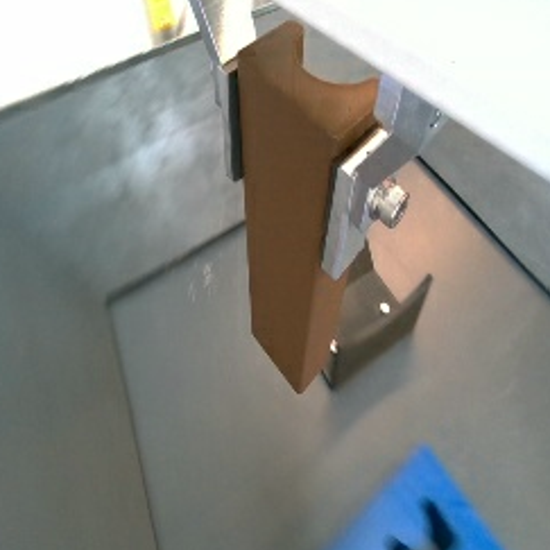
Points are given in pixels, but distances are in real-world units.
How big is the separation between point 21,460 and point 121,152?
0.960 feet

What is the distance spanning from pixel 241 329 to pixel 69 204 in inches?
9.73

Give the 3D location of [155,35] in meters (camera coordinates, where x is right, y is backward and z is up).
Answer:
(-0.176, -0.512, 0.264)

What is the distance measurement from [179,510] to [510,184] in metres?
0.508

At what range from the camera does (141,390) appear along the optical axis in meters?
0.404

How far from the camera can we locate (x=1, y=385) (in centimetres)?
30.3

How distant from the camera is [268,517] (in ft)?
1.107

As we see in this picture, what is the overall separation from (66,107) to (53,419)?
0.290 m

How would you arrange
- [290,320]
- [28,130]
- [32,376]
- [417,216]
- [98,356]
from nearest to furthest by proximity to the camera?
[290,320], [32,376], [98,356], [28,130], [417,216]

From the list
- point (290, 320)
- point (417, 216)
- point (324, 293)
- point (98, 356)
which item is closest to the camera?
point (324, 293)

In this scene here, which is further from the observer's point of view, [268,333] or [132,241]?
[132,241]

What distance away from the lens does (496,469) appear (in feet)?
1.150

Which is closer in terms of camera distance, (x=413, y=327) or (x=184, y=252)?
(x=413, y=327)

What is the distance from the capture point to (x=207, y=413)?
1.274 feet

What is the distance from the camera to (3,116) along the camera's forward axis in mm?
416

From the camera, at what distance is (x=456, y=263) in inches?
18.61

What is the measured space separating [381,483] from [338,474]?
4.2cm

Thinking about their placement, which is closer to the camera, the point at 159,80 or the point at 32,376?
the point at 32,376

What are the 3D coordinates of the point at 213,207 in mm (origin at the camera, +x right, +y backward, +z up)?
(-86, -497, 72)

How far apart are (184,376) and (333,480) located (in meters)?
0.186

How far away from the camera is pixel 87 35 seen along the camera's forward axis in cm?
48.2

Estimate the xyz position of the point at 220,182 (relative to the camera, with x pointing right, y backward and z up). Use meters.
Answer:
(-0.077, -0.499, 0.098)

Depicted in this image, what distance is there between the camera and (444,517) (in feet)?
0.944
